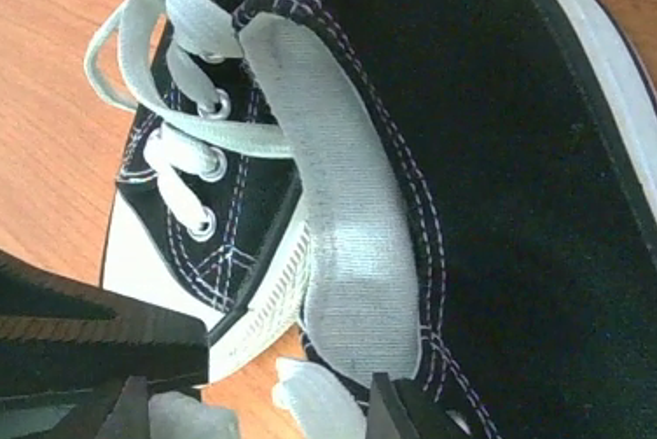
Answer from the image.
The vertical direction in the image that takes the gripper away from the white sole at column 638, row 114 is down.
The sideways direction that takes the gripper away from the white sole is left.
